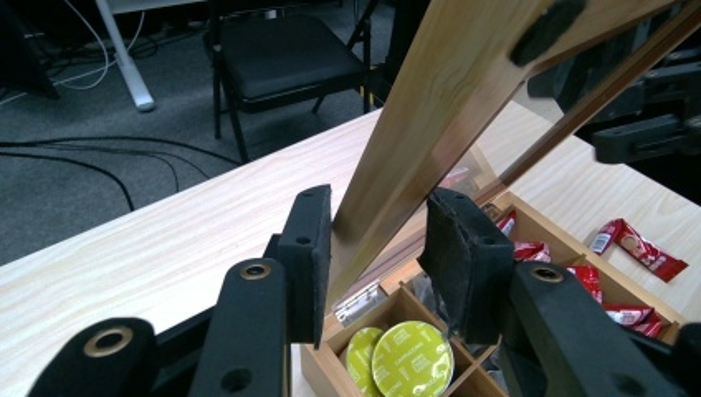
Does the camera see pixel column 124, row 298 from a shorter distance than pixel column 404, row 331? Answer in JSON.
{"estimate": false}
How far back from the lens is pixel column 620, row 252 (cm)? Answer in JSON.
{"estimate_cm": 38.5}
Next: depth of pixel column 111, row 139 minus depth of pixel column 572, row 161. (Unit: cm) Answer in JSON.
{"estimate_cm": 89.5}
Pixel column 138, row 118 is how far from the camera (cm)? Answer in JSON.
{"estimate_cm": 147.2}
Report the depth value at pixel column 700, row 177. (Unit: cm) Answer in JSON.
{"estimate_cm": 78.6}
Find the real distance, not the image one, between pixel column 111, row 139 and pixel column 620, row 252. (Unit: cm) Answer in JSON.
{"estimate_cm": 159.0}
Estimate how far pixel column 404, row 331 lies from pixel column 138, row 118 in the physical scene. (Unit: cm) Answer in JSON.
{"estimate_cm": 158.5}
